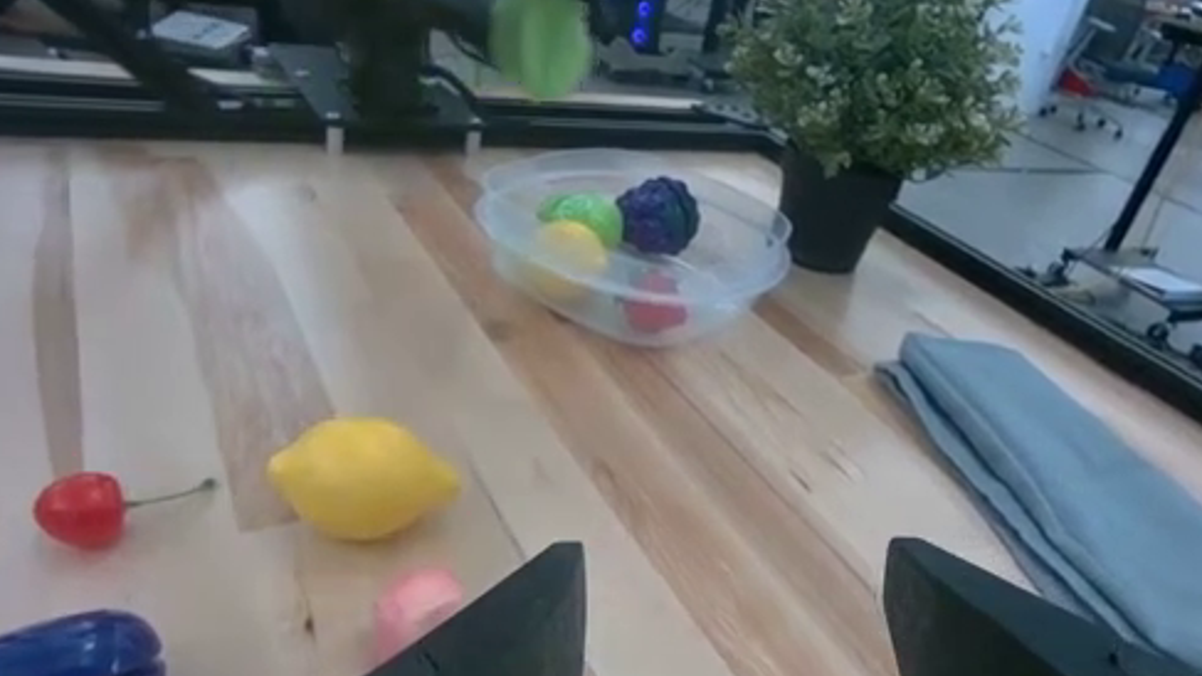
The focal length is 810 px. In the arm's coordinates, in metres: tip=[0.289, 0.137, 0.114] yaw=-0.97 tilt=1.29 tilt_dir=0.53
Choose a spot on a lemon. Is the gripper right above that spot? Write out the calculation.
Lemon: pixel (359, 477)
Going straight down, the gripper lands: below the picture
Offset right in the picture: about -0.088 m
Offset up in the picture: about 0.127 m
Picture right, in the arm's axes = (cos(yaw), sin(yaw)) = (cos(-0.97), sin(-0.97)) = (0.565, -0.825)
Picture up, in the arm's axes = (-sin(yaw), cos(yaw)) = (0.825, 0.565)
Move = offset right * picture right + offset up * picture up = -0.088 * (0.565, -0.825) + 0.127 * (0.825, 0.565) = (0.055, 0.144) m
New position = tip + move = (0.289, 0.137) + (0.055, 0.144) = (0.344, 0.281) m
Distance to move = sqrt(0.055^2 + 0.144^2) = 0.154 m
Lined up (within 0.02 m)? 0.154 >= 0.02, so no
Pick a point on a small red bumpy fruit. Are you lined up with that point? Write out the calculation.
Small red bumpy fruit: pixel (655, 317)
Going straight down, the gripper lands: below the picture
Offset right in the picture: about 0.014 m
Offset up in the picture: about 0.298 m
Picture right, in the arm's axes = (cos(yaw), sin(yaw)) = (cos(-0.97), sin(-0.97)) = (0.565, -0.825)
Picture up, in the arm's axes = (-sin(yaw), cos(yaw)) = (0.825, 0.565)
Move = offset right * picture right + offset up * picture up = 0.014 * (0.565, -0.825) + 0.298 * (0.825, 0.565) = (0.254, 0.157) m
New position = tip + move = (0.289, 0.137) + (0.254, 0.157) = (0.543, 0.294) m
Distance to move = sqrt(0.254^2 + 0.157^2) = 0.299 m
Lined up (within 0.02 m)? 0.299 >= 0.02, so no
